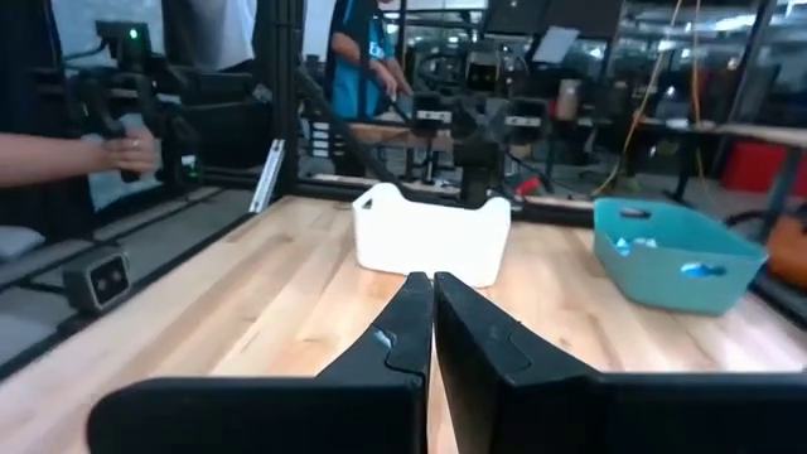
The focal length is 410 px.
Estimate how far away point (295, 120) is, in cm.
76.9
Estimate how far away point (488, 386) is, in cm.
6.6
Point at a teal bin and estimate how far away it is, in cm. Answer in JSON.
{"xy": [690, 275], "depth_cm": 45.0}
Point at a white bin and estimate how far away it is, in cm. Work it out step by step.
Pixel: (416, 237)
Edges: (354, 224), (504, 244)
Apparent span = √((504 - 354)² + (244 - 224)²) = 151 px
True span ≈ 18.0 cm
Distance from the camera = focal length × true span / apparent span = 410 × 18.0 / 151 = 48.9 cm
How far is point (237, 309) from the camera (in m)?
0.424
